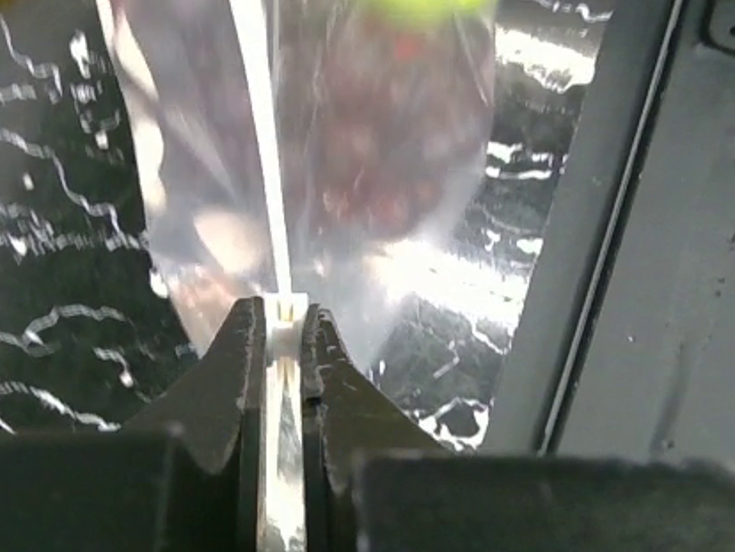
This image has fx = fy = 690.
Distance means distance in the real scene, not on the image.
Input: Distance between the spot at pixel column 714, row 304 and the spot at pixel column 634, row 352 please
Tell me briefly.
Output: Close to 5.3 cm.
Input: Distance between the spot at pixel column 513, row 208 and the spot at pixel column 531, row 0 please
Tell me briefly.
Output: Close to 12.4 cm.
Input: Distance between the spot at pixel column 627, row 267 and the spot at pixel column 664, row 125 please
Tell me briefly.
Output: Close to 8.6 cm.
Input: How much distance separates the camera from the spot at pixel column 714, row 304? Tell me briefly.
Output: 40.6 cm, roughly.
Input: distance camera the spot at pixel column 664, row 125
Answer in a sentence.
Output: I'd estimate 41.0 cm.
